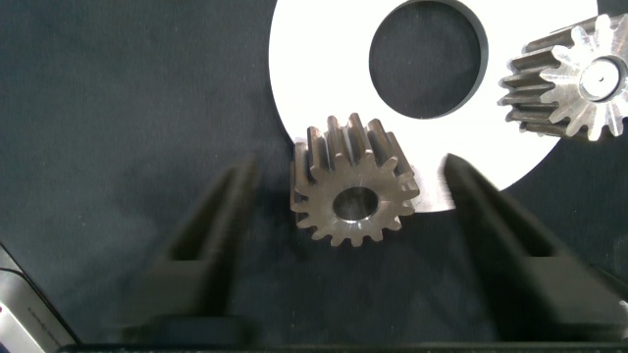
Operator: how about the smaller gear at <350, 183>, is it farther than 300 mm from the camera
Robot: no
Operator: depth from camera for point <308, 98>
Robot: 142 mm
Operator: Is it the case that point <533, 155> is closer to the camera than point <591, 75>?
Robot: no
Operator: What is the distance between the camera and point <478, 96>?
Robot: 138 mm
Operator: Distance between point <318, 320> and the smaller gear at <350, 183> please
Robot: 104 mm
